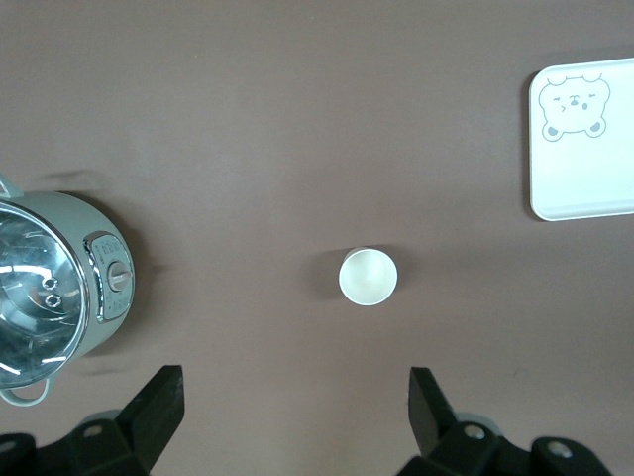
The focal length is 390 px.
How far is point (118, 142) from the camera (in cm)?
56.7
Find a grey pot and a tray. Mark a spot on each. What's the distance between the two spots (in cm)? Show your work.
Grey pot: at (104, 327), depth ≈ 52.3 cm
Tray: at (595, 188), depth ≈ 57.2 cm
Offset across the image ≈ 73.7 cm
Depth offset = 57.2 - 52.3 = 4.9 cm
Straight-line distance = √(offset across the image² + depth offset²) = √(73.7² + 4.9²) = 73.9 cm
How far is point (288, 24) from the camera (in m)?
0.542
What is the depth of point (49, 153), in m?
0.570
